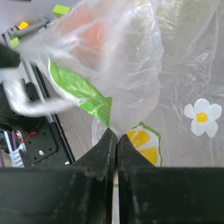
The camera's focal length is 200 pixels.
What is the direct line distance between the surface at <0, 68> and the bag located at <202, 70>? Roughly 340 mm.
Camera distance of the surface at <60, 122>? Roughly 468 mm.
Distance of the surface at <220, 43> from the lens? Roughly 380 mm.
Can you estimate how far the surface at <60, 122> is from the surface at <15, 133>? Roughly 119 mm.
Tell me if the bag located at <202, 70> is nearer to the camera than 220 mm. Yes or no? No.
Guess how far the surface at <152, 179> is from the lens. Roughly 33 mm.
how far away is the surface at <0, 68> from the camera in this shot Roughly 148 mm.
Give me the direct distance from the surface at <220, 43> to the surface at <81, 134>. Roughly 338 mm.
